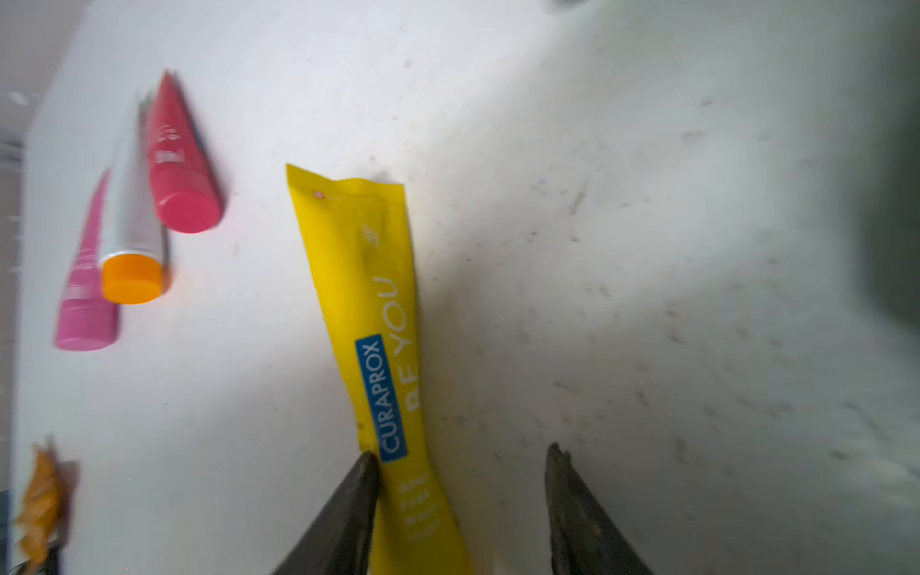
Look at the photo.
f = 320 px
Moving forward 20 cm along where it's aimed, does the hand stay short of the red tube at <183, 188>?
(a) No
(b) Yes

(a) No

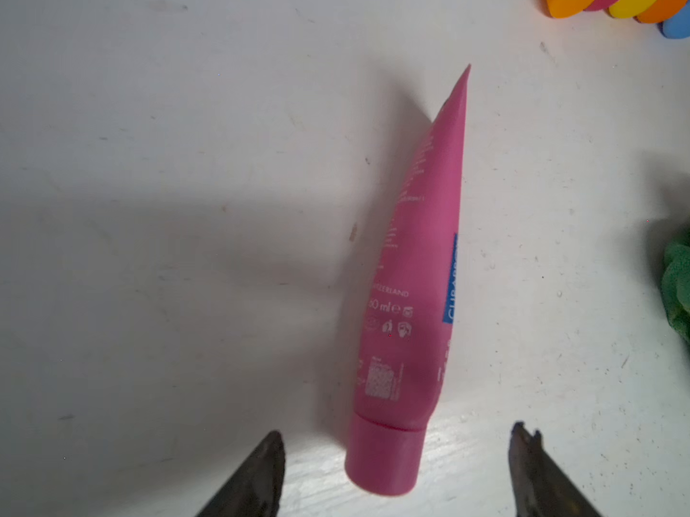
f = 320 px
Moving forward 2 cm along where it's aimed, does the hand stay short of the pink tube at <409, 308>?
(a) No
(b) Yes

(b) Yes

